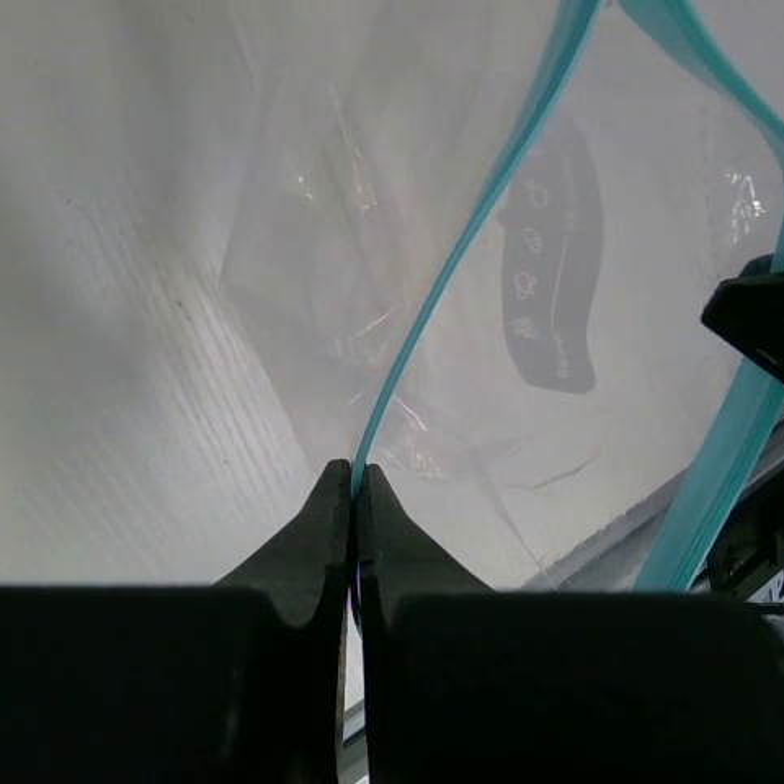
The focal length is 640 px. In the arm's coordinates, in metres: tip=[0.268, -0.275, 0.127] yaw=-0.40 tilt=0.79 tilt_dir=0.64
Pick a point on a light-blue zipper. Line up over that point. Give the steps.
Light-blue zipper: at (516, 147)
Spot straight below the gripper: (226, 391)
Gap right in the image ≈ 0.132 m
Gap up in the image ≈ 0.101 m
Image right, in the arm's axes = (cos(yaw), sin(yaw)) = (cos(-0.40), sin(-0.40)) = (0.921, -0.389)
Image up, in the arm's axes = (-sin(yaw), cos(yaw)) = (0.389, 0.921)
Move = gap right × image right + gap up × image up = 0.132 × (0.921, -0.389) + 0.101 × (0.389, 0.921) = (0.161, 0.042) m
Goal = tip + move = (0.268, -0.275) + (0.161, 0.042) = (0.429, -0.233) m
Length of the move = √(0.161² + 0.042²) = 0.166 m
Already lined up (within 0.02 m)? 0.166 ≥ 0.02, so no
